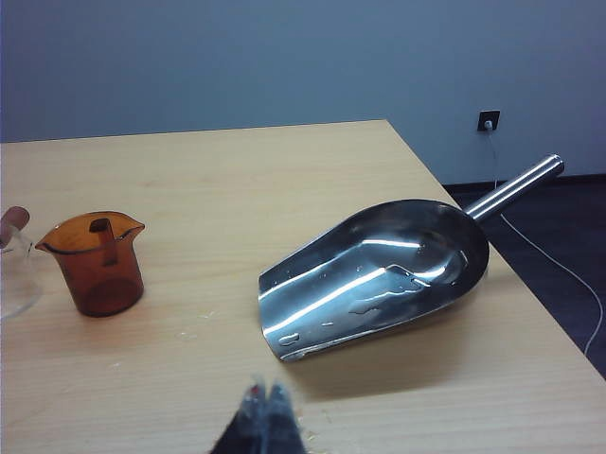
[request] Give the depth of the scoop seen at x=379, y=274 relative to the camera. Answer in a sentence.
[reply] The scoop seen at x=379, y=274 lies at roughly 32.5cm from the camera.
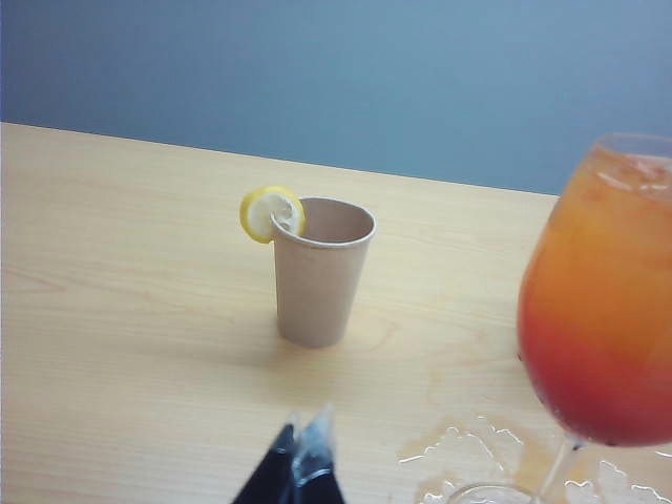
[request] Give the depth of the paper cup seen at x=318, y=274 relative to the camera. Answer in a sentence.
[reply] The paper cup seen at x=318, y=274 lies at roughly 31.4cm from the camera.
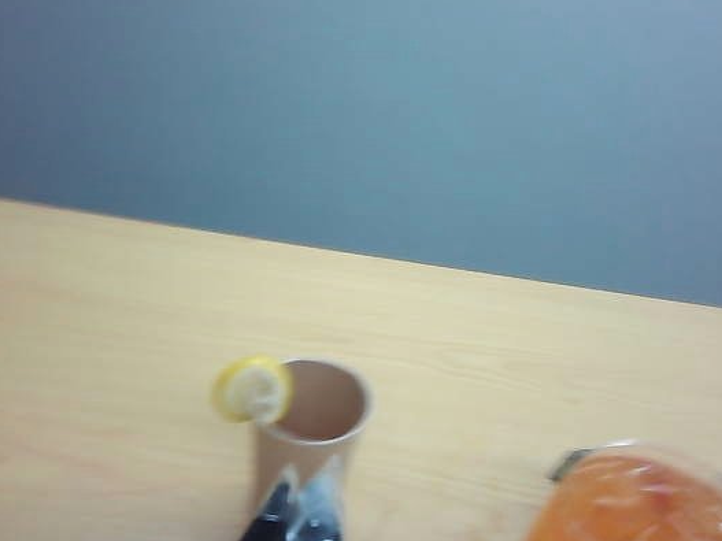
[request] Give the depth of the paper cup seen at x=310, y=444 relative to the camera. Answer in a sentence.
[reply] The paper cup seen at x=310, y=444 lies at roughly 34.1cm from the camera.
